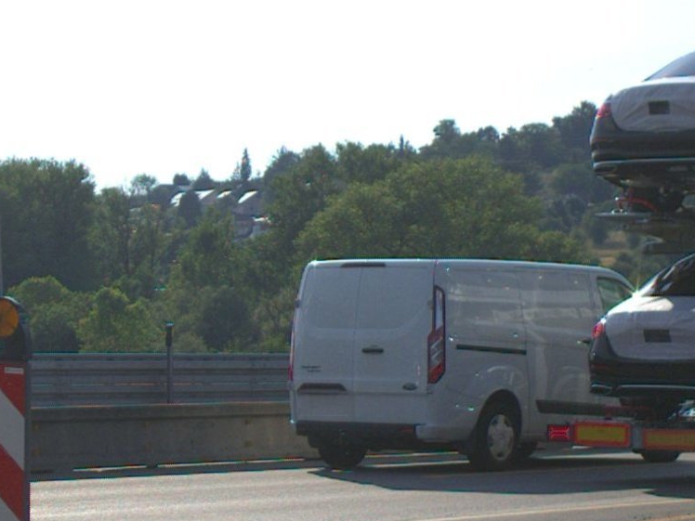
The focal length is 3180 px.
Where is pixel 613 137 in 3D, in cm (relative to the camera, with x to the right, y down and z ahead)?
(223, -102, 2702)

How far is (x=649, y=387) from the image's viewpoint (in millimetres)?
27094

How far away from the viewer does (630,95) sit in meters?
27.2

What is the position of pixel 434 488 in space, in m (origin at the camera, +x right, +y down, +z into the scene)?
(0.73, 1.90, 26.74)

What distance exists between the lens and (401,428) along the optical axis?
28.5 metres

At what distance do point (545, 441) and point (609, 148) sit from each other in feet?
13.0

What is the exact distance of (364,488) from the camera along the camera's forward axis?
86.0 ft

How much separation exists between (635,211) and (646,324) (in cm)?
148

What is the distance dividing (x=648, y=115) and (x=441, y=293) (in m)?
2.90

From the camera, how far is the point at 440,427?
2875cm

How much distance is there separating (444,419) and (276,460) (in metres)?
2.53

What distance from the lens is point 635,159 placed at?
2703 cm

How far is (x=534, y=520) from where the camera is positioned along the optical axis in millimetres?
22692

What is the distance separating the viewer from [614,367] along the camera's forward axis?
27.0 metres

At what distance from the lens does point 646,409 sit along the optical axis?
1101 inches

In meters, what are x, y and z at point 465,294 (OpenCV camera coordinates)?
(1.07, 0.31, 29.00)
